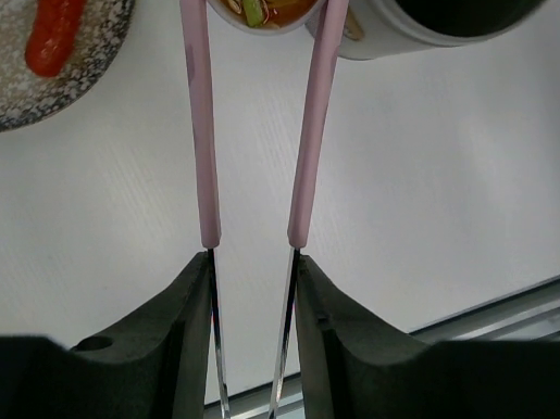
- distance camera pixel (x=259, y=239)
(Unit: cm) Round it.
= 38
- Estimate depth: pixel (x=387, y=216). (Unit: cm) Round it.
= 39
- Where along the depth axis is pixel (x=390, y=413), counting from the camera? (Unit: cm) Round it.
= 5
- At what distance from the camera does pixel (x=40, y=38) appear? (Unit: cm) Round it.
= 28
